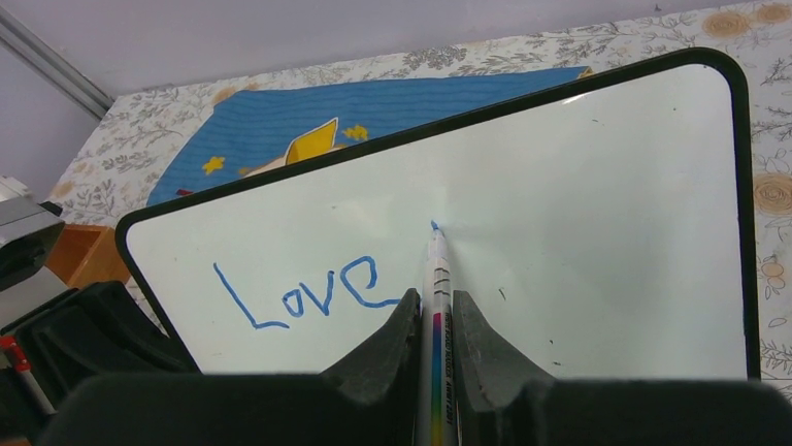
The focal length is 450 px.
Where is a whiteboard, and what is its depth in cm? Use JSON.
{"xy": [578, 182], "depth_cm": 18.4}
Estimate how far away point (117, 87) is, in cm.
70.5
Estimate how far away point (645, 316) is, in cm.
20.4
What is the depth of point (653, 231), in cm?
18.8
